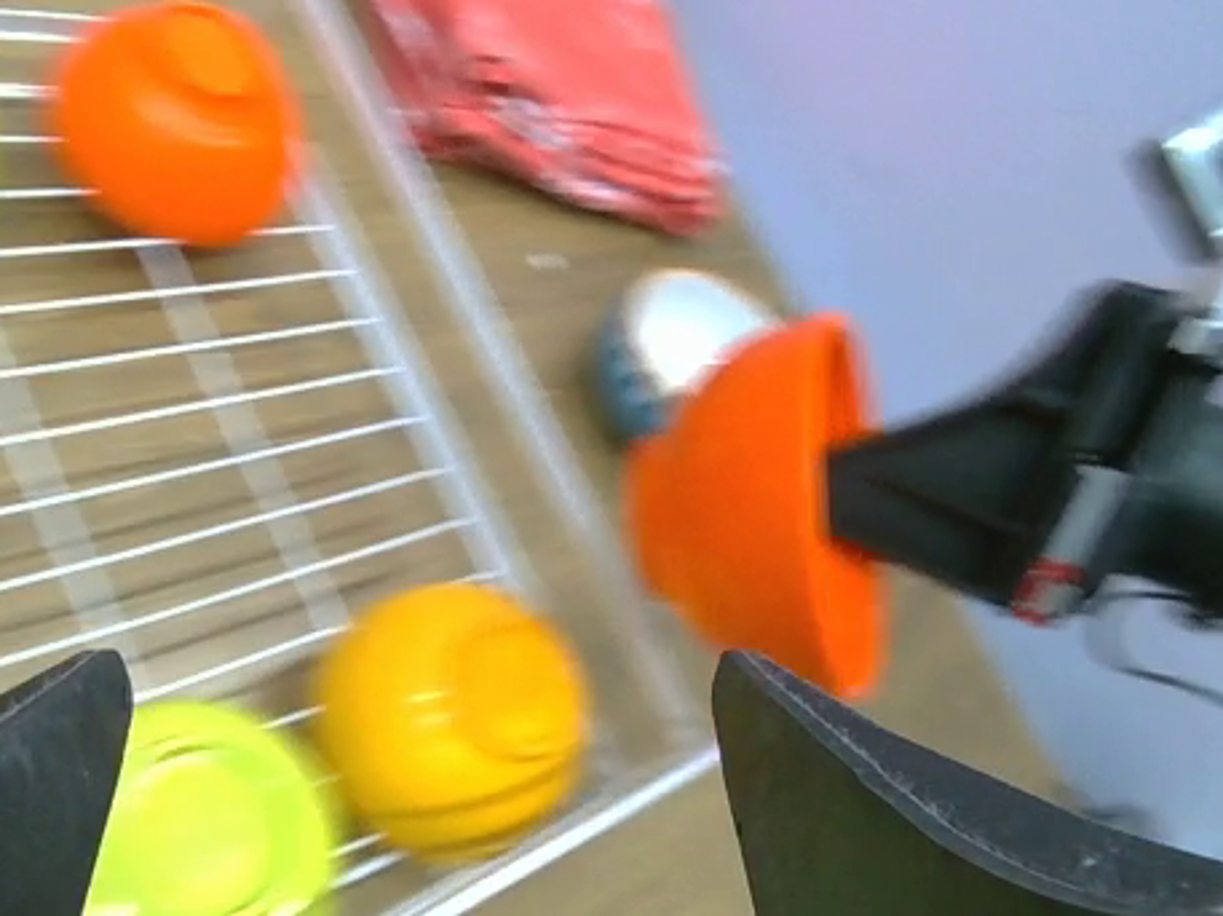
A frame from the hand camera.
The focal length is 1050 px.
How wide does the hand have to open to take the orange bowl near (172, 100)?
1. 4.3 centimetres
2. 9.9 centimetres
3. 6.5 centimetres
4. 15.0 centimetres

2.

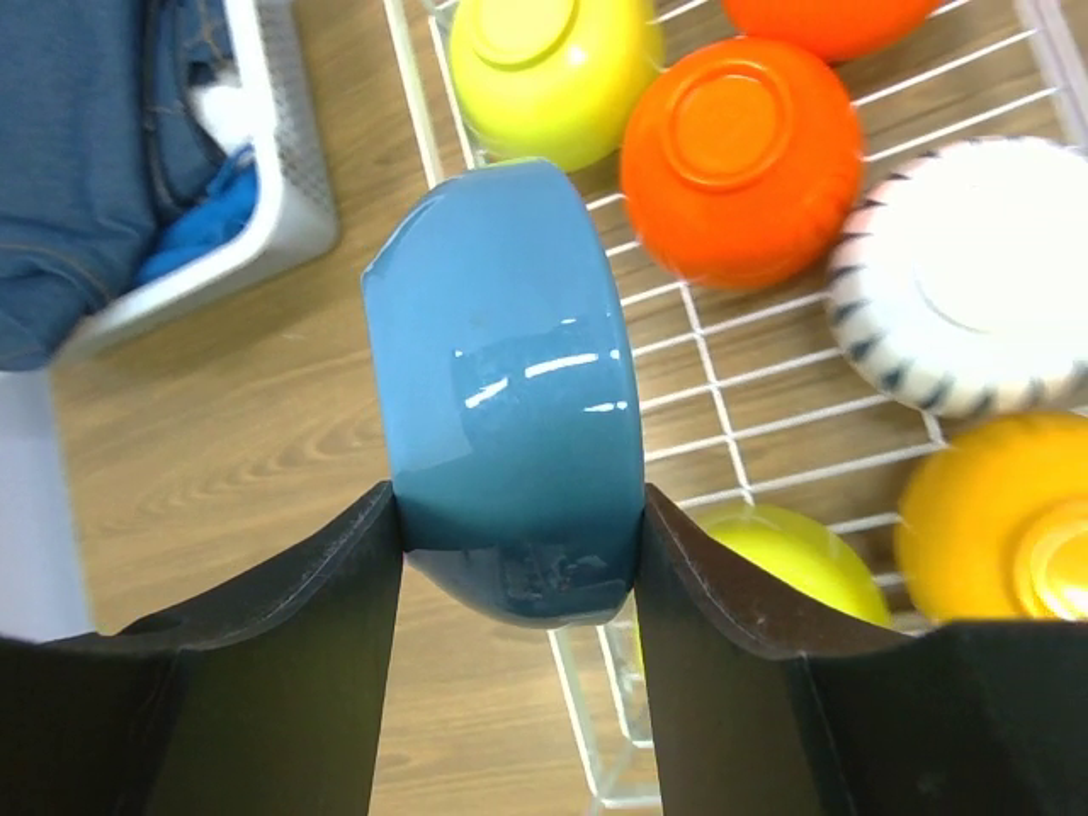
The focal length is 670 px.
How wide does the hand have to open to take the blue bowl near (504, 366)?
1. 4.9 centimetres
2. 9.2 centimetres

1.

